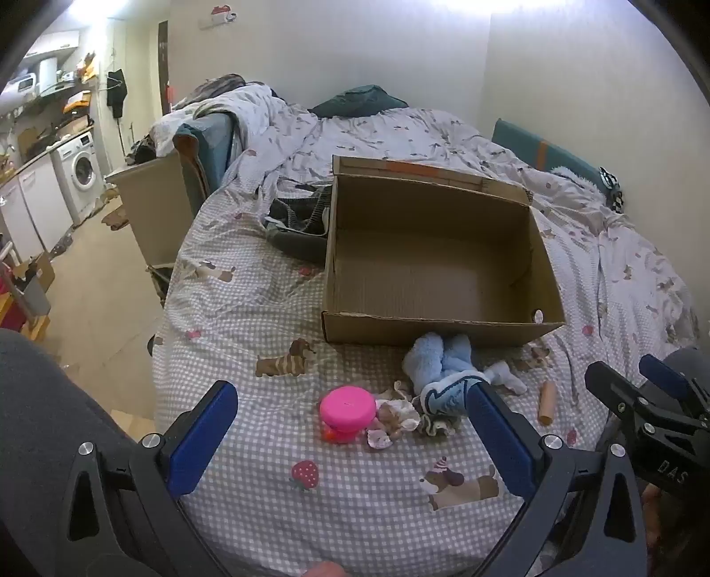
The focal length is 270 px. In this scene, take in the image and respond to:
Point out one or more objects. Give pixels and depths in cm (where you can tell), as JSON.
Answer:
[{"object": "washing machine", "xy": [82, 171]}, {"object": "dark grey garment", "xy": [302, 227]}, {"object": "tan tube", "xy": [547, 402], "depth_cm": 23.7}, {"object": "floor", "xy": [102, 289]}, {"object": "rumpled duvet", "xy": [400, 133], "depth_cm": 110.6}, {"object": "light blue plush toy", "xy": [444, 369], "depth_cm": 24.8}]

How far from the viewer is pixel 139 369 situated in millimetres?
770

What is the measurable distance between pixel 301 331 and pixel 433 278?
0.196m

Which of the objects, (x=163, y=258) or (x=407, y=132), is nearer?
(x=163, y=258)

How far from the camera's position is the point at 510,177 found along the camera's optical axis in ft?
2.882

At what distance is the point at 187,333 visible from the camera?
1.001ft

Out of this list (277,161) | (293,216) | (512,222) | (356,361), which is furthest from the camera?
(277,161)

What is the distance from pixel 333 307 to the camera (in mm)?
345

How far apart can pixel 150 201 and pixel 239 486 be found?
908 millimetres

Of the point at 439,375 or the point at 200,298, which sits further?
the point at 200,298

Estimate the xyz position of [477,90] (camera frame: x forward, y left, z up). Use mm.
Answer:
(1337, -875, 1478)

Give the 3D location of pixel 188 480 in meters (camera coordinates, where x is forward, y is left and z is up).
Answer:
(0.060, 0.051, -0.055)

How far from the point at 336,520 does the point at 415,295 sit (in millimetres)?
286

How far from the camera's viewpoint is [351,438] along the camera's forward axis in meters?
0.211

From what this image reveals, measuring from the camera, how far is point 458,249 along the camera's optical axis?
1.322 feet

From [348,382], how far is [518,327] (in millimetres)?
192

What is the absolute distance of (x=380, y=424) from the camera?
0.729 ft

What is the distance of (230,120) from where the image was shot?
0.579m
